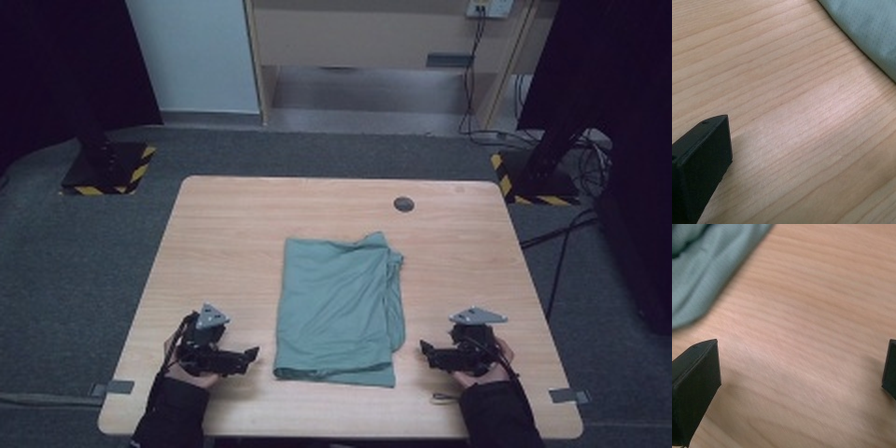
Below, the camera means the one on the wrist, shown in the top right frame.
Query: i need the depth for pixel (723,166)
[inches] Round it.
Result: 3
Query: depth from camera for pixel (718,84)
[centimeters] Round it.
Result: 12
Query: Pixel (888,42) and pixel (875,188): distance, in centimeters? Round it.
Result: 10
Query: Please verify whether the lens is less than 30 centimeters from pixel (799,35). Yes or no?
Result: yes
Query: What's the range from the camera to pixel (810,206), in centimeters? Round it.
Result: 10
